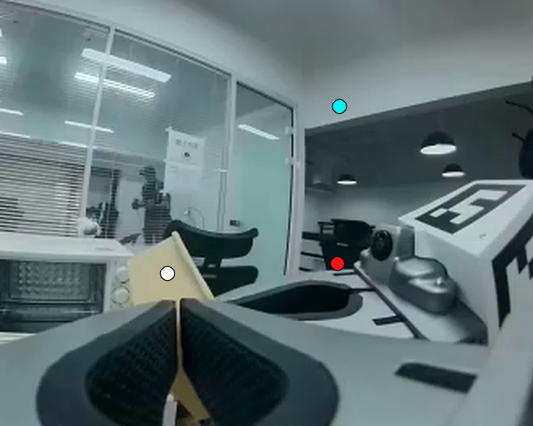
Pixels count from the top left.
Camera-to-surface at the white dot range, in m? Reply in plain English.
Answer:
The range from the camera to the surface at the white dot is 0.16 meters.
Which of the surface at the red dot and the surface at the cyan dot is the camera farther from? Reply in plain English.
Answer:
In terms of distance to the camera, between the surface at the red dot and the surface at the cyan dot the larger belongs to the surface at the cyan dot.
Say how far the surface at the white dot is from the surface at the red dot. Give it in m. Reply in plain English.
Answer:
The 3D distance between the surface at the white dot and the surface at the red dot comes to 1.76 meters.
